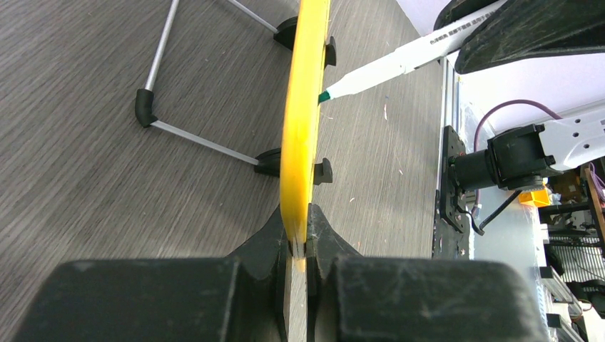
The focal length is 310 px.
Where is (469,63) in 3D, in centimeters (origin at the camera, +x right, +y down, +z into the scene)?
(6.0, -3.9, 11.0)

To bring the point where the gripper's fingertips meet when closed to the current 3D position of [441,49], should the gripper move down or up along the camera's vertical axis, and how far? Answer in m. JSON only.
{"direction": "up", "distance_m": 0.062}

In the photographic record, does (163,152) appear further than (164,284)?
Yes

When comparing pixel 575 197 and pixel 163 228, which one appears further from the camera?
pixel 575 197

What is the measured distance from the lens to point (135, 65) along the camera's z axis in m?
0.216

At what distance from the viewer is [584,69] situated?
638mm

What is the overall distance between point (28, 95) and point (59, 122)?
0.019 meters

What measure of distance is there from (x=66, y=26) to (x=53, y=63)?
28 mm

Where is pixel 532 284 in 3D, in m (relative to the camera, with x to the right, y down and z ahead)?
(0.538, 0.261, 0.711)

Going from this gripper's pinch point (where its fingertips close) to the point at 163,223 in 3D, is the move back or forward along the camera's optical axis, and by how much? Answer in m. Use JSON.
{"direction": "forward", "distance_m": 0.053}

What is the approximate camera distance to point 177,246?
0.205 meters

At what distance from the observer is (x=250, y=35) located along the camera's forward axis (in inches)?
11.79

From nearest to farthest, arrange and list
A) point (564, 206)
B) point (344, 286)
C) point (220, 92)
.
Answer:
point (344, 286)
point (220, 92)
point (564, 206)

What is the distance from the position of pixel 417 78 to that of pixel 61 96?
0.529m

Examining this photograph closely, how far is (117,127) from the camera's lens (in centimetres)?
19.8

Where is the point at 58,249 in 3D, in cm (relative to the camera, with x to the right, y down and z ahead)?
(-13.0, 4.1, 16.3)

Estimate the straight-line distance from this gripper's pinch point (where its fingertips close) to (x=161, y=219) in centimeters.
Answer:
10.5

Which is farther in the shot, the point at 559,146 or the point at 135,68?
the point at 559,146

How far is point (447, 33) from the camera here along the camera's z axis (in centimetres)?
10.7

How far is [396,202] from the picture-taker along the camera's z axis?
0.403 m

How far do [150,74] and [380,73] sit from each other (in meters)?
0.179

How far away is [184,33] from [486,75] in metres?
0.712

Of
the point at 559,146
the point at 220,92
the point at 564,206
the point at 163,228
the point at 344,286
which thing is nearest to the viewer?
the point at 344,286

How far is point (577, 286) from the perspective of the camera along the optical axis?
2860 millimetres

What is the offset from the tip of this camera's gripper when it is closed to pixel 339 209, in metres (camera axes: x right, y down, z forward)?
(0.041, 0.020, 0.174)

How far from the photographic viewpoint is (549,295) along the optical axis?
2.566 feet

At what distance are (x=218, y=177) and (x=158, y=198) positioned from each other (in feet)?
0.158
